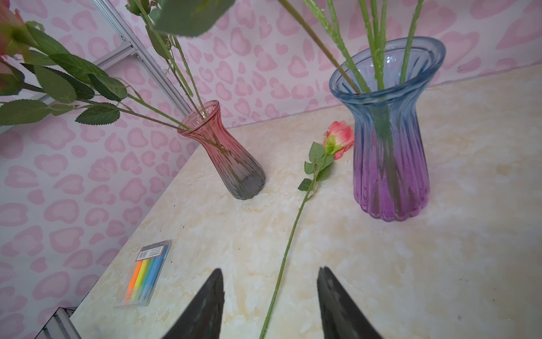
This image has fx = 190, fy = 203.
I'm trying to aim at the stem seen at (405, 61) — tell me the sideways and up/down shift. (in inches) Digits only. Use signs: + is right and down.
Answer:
[5.8, -3.7]
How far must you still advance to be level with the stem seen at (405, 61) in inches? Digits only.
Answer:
6.5
